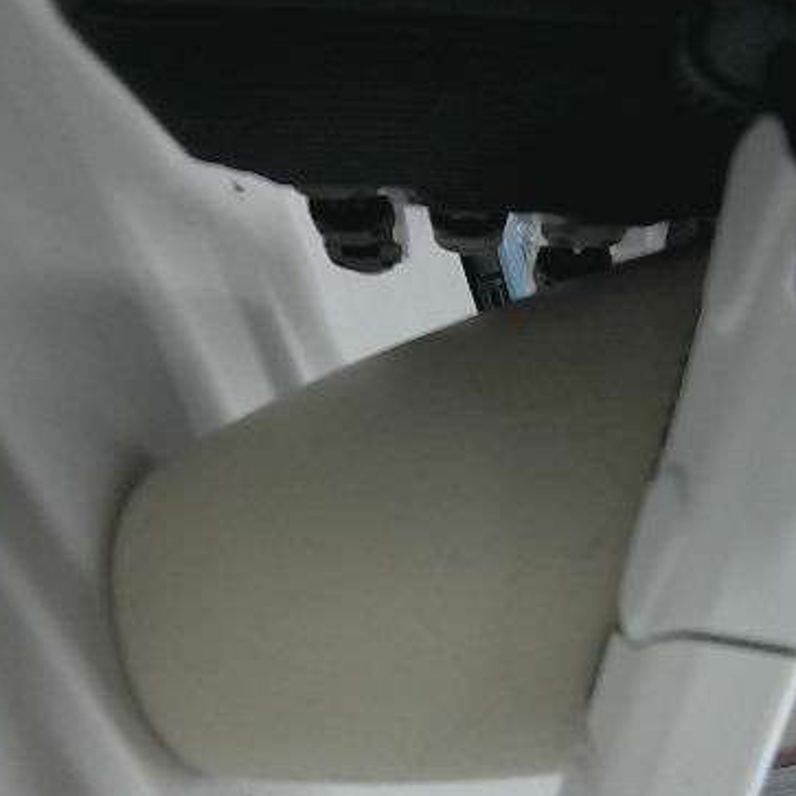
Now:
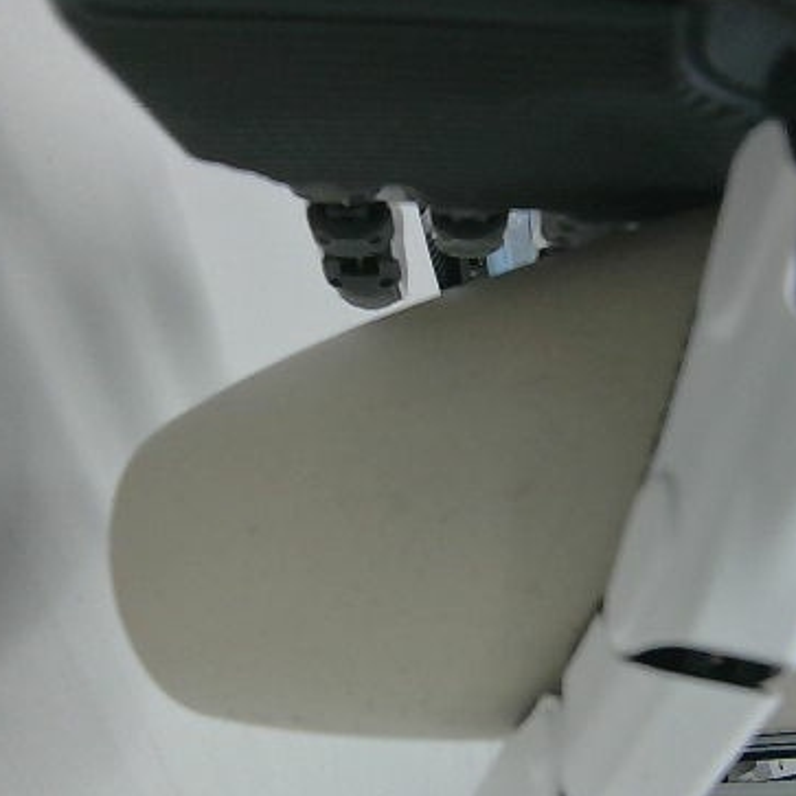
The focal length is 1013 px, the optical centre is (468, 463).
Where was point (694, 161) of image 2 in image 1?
on the gripper
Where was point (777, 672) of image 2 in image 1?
on the gripper
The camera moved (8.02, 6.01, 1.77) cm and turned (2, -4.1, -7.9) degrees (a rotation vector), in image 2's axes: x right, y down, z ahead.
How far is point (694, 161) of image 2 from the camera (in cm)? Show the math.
Match in image 1: it moves with the camera, so can't triangulate
Depth by eye ≈ 9.8 cm
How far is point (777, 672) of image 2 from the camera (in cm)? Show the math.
Match in image 1: it moves with the camera, so can't triangulate
Depth by eye ≈ 9.1 cm
